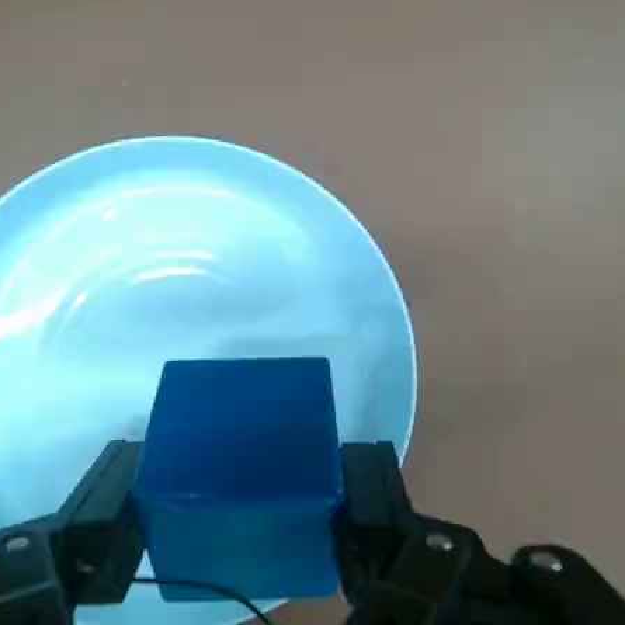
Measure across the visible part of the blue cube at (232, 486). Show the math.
True span ≈ 4.4 cm
Edges: (133, 489), (343, 483)
Span in pixels = √((343 − 133)² + (489 − 483)²) = 210 px
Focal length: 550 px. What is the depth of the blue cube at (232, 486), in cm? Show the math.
Distance from the camera = focal length × true span ÷ span in pixels = 550 × 4.4 ÷ 210 = 11.5 cm
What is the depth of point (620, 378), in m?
0.267
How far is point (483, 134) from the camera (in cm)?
25.3
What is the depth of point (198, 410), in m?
0.134
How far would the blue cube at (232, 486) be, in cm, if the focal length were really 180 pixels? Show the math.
Distance from the camera = focal length × true span ÷ span in pixels = 180 × 4.4 ÷ 210 = 3.8 cm
